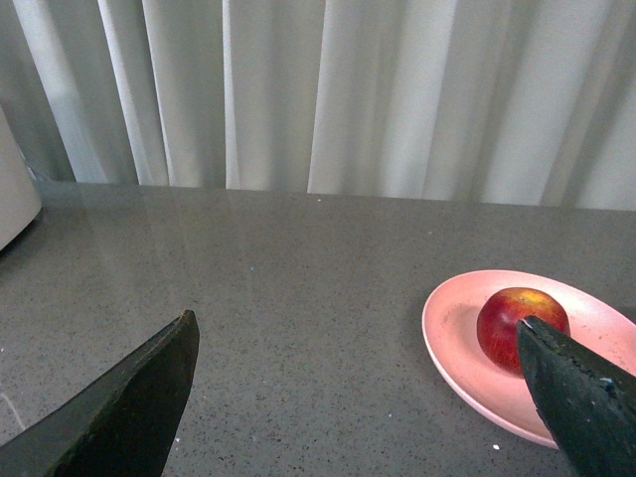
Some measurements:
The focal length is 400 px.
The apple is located 0.313 meters from the end effector's fingertips.
